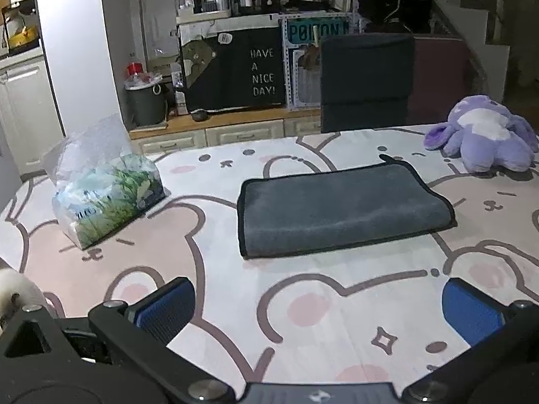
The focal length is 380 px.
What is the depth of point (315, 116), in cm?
229.2
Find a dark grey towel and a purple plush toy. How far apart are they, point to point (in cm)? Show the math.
Dark grey towel: pixel (339, 208), depth ≈ 55.1 cm
Purple plush toy: pixel (486, 141), depth ≈ 62.9 cm
Offset in the image plane ≈ 29.7 cm
Depth offset = 62.9 − 55.1 = 7.8 cm
Distance = √(offset in the image plane² + depth offset²) = √(29.7² + 7.8²) = 30.7 cm
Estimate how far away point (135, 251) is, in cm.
48.5
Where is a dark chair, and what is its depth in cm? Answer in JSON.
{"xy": [365, 89], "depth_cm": 139.4}
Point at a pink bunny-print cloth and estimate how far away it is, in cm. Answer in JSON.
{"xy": [330, 308], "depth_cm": 40.8}
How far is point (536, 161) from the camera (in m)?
0.689
